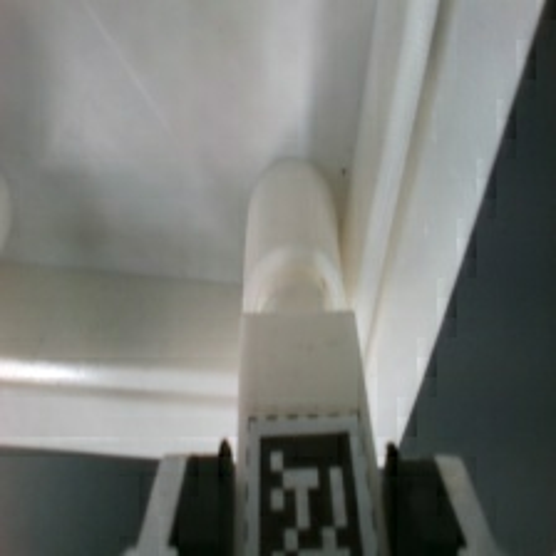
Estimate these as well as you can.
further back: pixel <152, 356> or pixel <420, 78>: pixel <152, 356>
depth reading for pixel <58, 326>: 14.1cm
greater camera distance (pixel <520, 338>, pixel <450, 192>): pixel <520, 338>
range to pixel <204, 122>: 13.1cm
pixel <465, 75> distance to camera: 9.8cm
